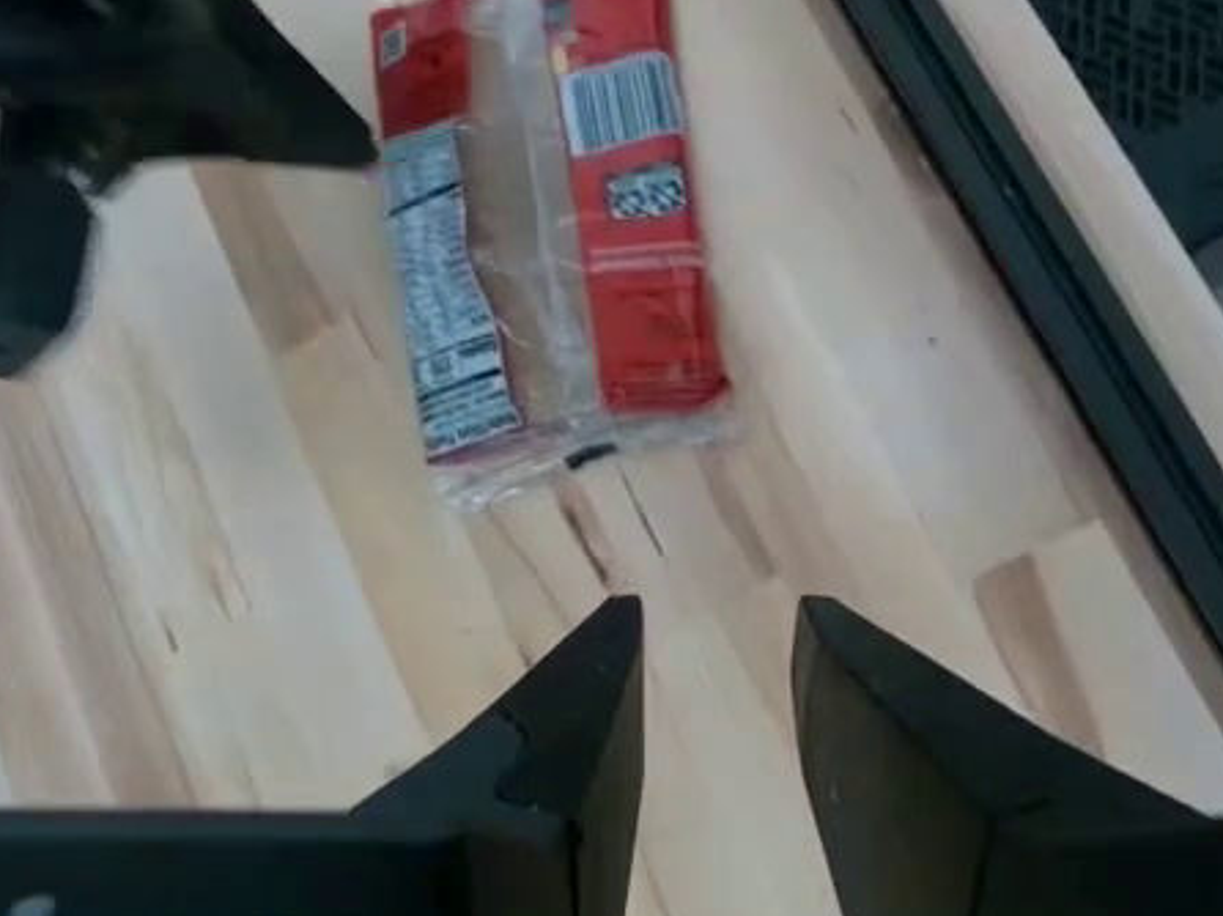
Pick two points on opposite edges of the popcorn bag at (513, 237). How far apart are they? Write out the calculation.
Physical size ≈ 10.0 cm
Endpoints: (394, 256), (695, 209)
Apparent size = sqrt((695 - 394)^2 + (256 - 209)^2) = 305 px
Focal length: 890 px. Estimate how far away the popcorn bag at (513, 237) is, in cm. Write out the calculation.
Depth = focal length * physical size / apparent size = 890 * 10.0 / 305 = 29.2 cm
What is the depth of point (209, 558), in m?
0.317
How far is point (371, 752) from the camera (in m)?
0.291
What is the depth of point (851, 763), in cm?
8.4
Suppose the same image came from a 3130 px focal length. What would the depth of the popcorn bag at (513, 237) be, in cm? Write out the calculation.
Depth = focal length * physical size / apparent size = 3130 * 10.0 / 305 = 102.6 cm
